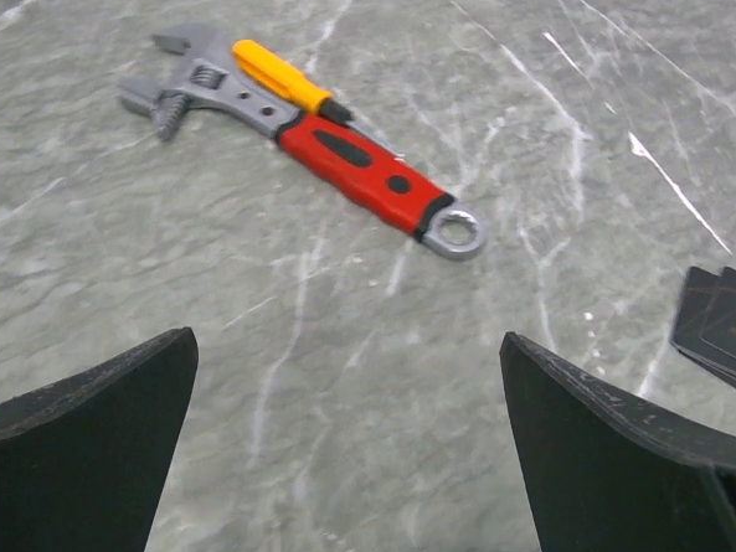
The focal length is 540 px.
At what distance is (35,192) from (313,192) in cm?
15.4

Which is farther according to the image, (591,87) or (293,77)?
(591,87)

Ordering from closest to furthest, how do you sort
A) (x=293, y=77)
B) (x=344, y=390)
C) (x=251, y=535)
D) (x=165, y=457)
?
(x=165, y=457) → (x=251, y=535) → (x=344, y=390) → (x=293, y=77)

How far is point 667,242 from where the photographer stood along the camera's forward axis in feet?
0.990

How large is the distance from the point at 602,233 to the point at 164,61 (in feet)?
0.988

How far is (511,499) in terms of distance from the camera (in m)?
0.224

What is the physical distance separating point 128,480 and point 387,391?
149 mm

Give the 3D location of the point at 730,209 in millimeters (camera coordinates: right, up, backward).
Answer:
(217, 40, -318)

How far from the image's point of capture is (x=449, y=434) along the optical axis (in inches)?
9.34

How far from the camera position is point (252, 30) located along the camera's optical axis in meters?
0.383

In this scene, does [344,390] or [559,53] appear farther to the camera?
[559,53]

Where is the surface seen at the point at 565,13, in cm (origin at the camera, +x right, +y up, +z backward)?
(15.5, 20.6, -41.8)

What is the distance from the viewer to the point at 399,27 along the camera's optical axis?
394 millimetres

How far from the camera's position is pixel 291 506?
218 mm

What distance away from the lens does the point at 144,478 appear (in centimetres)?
11.7

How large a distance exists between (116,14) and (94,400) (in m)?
0.381

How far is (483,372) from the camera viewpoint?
0.254m

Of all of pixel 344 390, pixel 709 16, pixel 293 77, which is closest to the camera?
pixel 344 390

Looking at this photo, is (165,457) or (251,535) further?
(251,535)

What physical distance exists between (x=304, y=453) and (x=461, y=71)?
276mm

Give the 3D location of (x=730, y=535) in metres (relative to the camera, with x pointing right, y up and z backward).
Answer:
(0.038, -0.028, -0.056)

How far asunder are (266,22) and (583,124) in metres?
0.234

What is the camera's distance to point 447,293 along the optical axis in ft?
0.905
